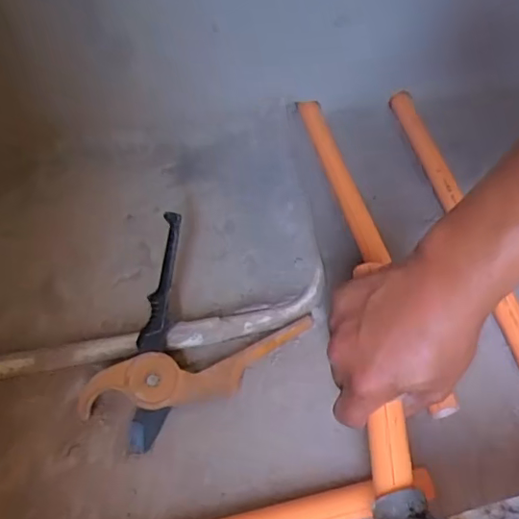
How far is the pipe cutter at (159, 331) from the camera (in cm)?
49.0
